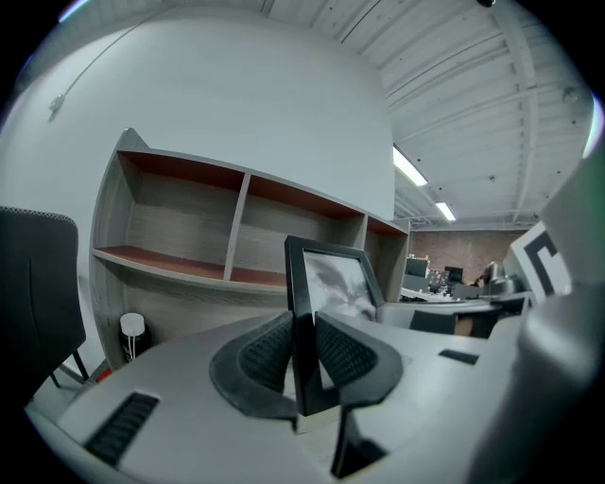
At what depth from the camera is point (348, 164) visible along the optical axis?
50.8 cm

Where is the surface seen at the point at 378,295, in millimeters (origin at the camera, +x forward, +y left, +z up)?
(143, -86, -60)

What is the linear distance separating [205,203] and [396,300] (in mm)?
698

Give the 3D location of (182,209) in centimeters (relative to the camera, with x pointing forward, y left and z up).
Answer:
(29.9, 30.3, 8.3)

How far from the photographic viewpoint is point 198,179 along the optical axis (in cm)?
28.5

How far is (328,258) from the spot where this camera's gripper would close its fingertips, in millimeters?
55

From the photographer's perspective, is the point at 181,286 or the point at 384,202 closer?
the point at 181,286

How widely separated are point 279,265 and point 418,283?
2.60 m

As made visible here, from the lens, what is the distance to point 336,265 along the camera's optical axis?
0.481 ft

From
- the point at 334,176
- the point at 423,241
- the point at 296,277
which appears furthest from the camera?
the point at 423,241

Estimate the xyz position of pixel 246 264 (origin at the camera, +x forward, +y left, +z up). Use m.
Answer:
(0.371, 0.150, -0.061)

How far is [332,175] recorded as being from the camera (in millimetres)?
476

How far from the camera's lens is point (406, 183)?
8.339 feet

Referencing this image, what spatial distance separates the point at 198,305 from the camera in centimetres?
31.9

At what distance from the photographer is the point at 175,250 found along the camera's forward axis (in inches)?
11.57

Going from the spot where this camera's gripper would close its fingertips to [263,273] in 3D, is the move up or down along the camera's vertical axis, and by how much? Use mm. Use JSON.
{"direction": "down", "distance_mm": 30}

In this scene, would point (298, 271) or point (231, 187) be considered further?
point (231, 187)

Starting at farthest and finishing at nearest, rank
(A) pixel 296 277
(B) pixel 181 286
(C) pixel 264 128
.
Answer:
1. (C) pixel 264 128
2. (B) pixel 181 286
3. (A) pixel 296 277

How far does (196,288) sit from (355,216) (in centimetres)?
48.4

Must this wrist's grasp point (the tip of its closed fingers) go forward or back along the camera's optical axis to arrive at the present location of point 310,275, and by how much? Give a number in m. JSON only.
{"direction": "forward", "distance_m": 0.022}

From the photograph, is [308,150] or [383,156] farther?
[383,156]

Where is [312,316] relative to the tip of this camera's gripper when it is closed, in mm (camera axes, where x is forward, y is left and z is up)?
(2, -1, -9)

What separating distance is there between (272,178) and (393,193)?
26.12 inches

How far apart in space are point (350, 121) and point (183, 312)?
95.0cm

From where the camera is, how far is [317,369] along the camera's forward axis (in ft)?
0.30

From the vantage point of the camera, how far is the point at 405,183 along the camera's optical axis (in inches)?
100.95

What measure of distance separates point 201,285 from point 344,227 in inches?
17.43
